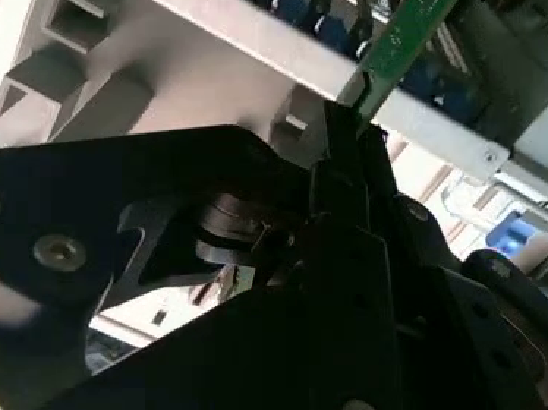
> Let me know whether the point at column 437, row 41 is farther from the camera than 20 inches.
No
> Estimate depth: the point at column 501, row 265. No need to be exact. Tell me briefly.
The depth is 5 inches.
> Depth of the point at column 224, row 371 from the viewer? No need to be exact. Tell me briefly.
It's 3 inches away.
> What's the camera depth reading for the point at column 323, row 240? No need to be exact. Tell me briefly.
It's roughly 4 inches from the lens.
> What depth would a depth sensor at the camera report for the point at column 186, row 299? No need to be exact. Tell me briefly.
Close to 20 inches.
